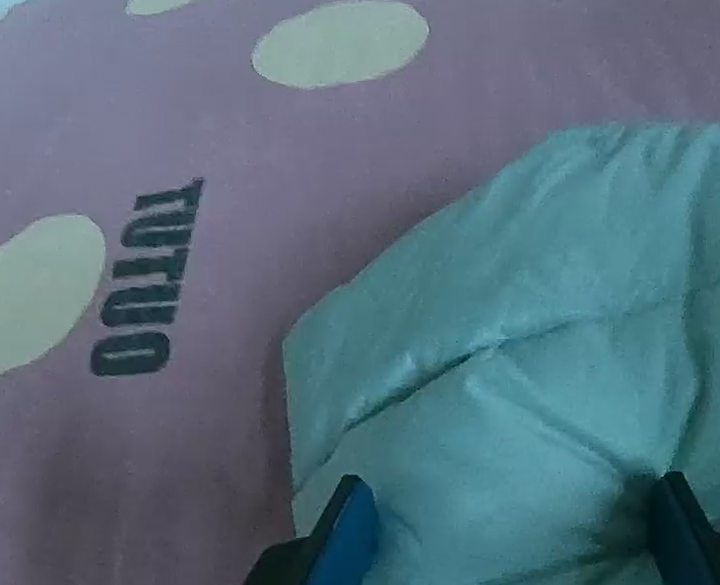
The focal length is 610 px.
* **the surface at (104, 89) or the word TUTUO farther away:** The surface at (104, 89)
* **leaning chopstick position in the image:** Leaning chopstick not found
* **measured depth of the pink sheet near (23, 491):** 8in
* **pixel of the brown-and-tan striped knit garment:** No brown-and-tan striped knit garment in view
